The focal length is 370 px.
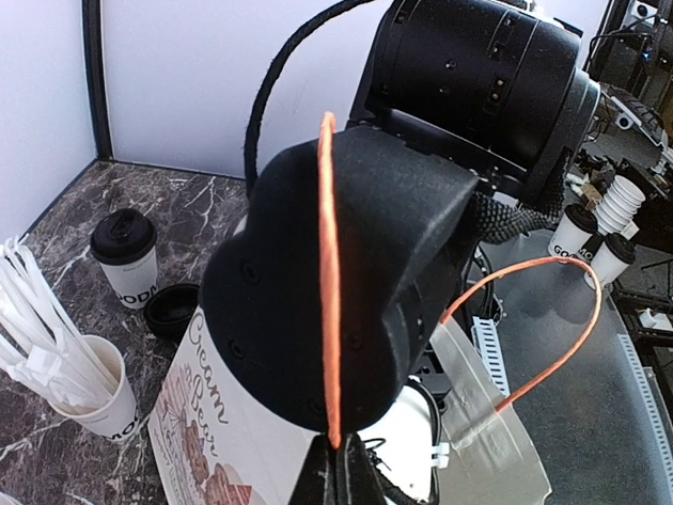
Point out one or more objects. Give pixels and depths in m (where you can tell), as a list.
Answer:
- orange handle (329,274): 0.072 m
- straw cup (87,393)

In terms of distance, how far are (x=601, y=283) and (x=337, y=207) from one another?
843 millimetres

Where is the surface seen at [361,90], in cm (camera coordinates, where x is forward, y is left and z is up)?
(13.6, -1.0, 6.4)

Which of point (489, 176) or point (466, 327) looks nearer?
point (489, 176)

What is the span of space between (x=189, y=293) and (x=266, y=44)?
1.546ft

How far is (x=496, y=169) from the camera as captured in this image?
0.390ft

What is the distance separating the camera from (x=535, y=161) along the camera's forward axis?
0.361ft

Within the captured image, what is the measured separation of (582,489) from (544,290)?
1.282ft

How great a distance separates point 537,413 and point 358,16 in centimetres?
71.1

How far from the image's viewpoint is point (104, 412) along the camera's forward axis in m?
0.258

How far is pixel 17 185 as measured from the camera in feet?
1.560

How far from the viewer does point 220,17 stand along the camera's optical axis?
22.33 inches

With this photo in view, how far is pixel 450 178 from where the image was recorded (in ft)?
0.278

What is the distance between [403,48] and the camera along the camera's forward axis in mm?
112

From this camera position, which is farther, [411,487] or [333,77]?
[333,77]

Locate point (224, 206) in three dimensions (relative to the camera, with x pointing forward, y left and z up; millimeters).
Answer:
(651, 205, 85)

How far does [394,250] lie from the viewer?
0.216ft

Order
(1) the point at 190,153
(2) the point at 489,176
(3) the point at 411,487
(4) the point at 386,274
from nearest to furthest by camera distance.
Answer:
(4) the point at 386,274 → (2) the point at 489,176 → (3) the point at 411,487 → (1) the point at 190,153
